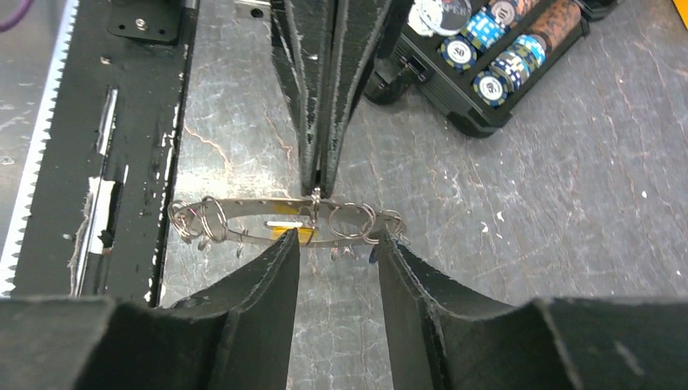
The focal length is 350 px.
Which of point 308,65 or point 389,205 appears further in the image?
point 389,205

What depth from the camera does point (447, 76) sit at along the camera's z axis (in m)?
0.358

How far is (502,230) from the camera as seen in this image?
39.0 centimetres

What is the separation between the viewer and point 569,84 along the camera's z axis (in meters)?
0.454

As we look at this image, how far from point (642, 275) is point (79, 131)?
63.1cm

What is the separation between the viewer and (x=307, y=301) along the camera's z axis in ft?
1.118

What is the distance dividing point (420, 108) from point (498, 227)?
0.162 m

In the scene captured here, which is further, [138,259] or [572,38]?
[572,38]

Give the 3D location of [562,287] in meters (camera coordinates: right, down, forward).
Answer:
(0.244, 0.101, 0.386)

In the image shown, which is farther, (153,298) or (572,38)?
(572,38)

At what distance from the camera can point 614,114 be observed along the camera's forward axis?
17.89 inches

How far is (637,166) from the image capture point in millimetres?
441

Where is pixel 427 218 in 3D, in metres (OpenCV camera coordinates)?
(0.092, 0.024, 0.380)

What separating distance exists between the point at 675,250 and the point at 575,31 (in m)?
0.289

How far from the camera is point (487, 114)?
357 mm

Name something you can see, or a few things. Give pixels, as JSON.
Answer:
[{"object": "yellow-orange key", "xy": [279, 232]}, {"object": "keyring", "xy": [268, 209]}]

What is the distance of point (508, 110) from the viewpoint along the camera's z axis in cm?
36.2

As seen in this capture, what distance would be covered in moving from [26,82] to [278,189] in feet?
0.883
